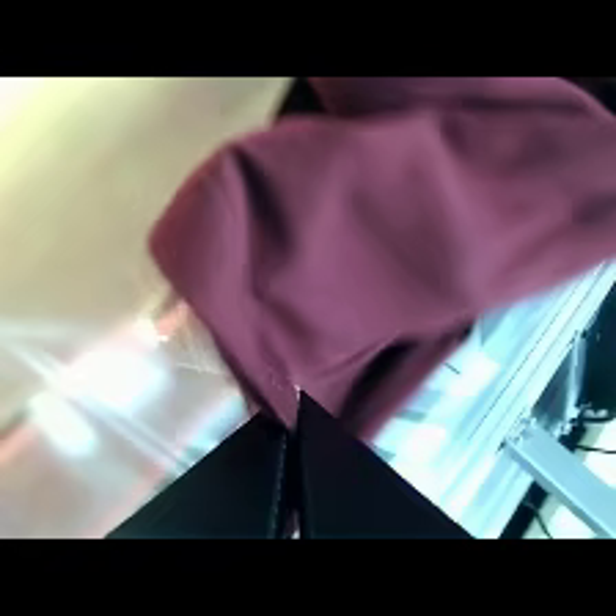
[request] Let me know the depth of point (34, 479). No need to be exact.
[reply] approximately 22 centimetres
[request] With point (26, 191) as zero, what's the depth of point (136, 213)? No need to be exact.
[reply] approximately 3 centimetres
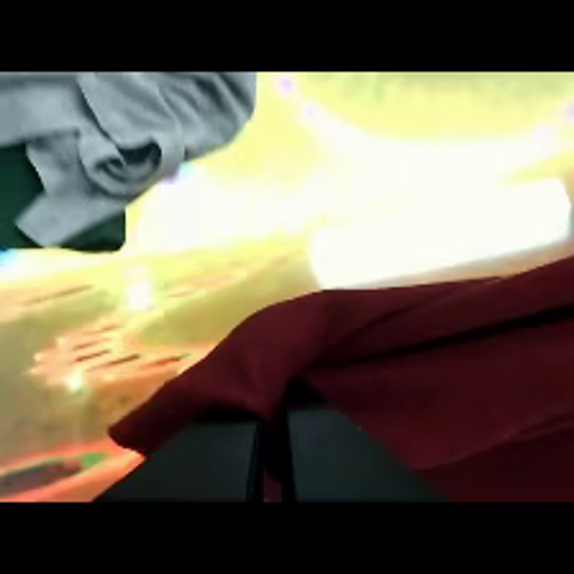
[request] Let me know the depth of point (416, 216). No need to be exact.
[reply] approximately 58 centimetres
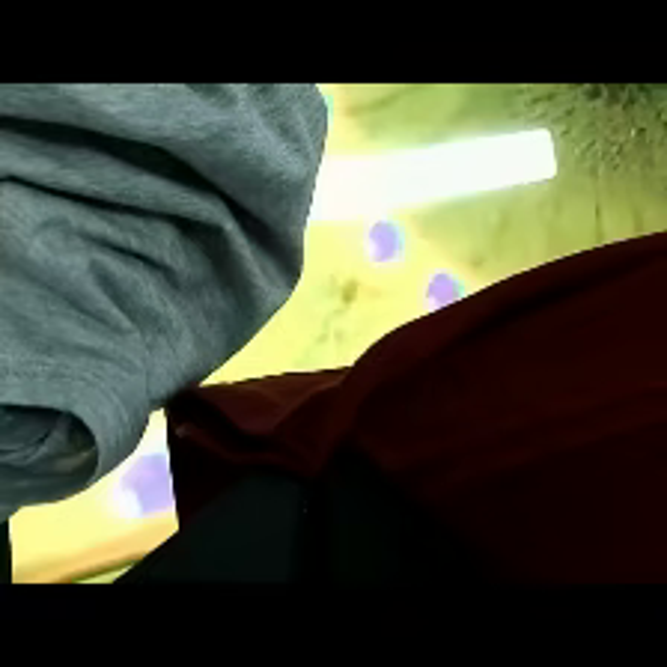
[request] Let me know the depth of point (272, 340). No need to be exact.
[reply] approximately 35 centimetres
